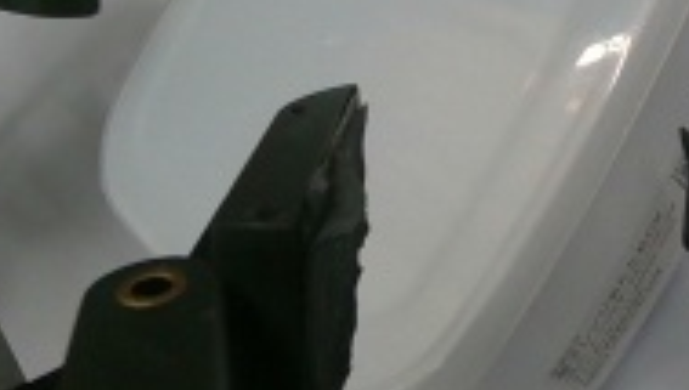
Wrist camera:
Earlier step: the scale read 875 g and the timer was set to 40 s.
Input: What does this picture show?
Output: A dark gripper finger with a ragged edge is in front of a translucent whitish plastic container on a pale surface.
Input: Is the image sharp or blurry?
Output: It is rather blurry and low in resolution.
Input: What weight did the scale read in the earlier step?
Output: 875 g
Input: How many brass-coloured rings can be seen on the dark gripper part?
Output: One
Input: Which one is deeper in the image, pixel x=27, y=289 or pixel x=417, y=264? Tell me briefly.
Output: Probably pixel x=27, y=289.
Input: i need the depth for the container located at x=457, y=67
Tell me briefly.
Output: The camera is 13.3 centimeters from the container located at x=457, y=67.
